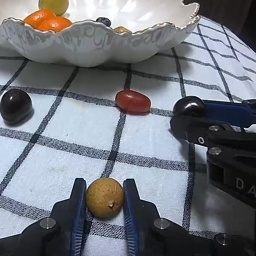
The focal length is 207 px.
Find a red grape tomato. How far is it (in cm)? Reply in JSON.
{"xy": [132, 102], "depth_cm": 16.8}
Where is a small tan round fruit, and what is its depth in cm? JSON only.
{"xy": [104, 198], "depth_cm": 10.2}
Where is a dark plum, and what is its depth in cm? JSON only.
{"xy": [189, 106], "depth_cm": 15.3}
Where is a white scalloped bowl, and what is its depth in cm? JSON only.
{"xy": [86, 48], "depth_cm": 15.4}
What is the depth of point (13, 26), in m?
0.14
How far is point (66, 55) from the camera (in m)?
0.17
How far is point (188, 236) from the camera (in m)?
0.07
